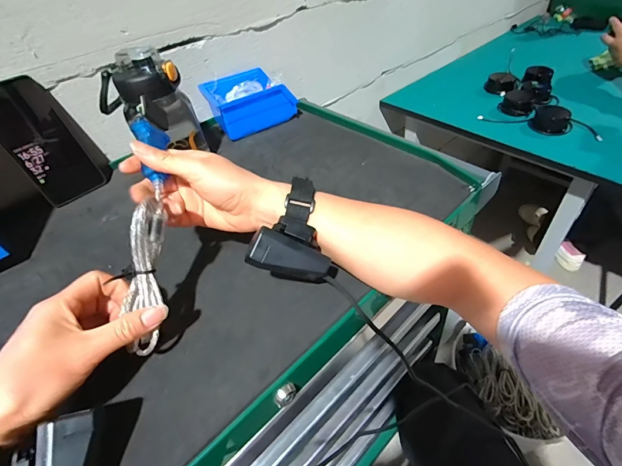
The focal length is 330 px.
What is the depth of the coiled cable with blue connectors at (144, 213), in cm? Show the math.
Opposite edges: (144, 95), (139, 356)
Physical size ≈ 23.3 cm
Size in the image = √((144 − 139)² + (356 − 95)²) = 261 px
Depth = focal length × physical size / size in the image = 330 × 23.3 / 261 = 29.5 cm
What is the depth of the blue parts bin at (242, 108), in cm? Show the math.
Opposite edges: (214, 118), (289, 90)
Physical size ≈ 14.4 cm
Size in the image = √((289 − 214)² + (118 − 90)²) = 80 px
Depth = focal length × physical size / size in the image = 330 × 14.4 / 80 = 59.4 cm
